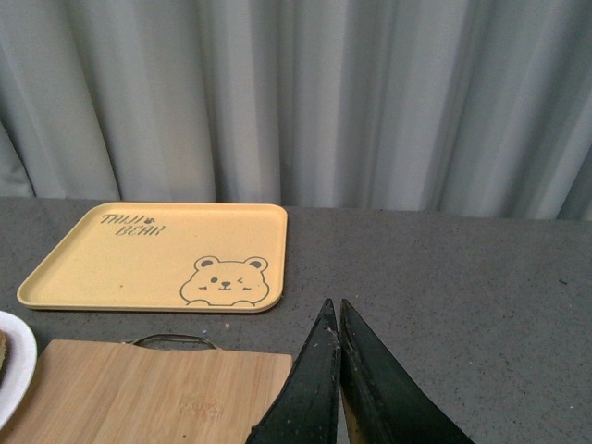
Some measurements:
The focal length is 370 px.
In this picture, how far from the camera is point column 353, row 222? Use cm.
Estimated at 59 cm.
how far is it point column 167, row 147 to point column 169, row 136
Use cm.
They're about 2 cm apart.
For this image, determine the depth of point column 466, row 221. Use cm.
That's 59 cm.
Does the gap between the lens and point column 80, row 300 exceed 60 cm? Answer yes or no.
No.
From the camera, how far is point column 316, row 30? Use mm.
498 mm, roughly.
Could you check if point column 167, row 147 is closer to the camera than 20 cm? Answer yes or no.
No.
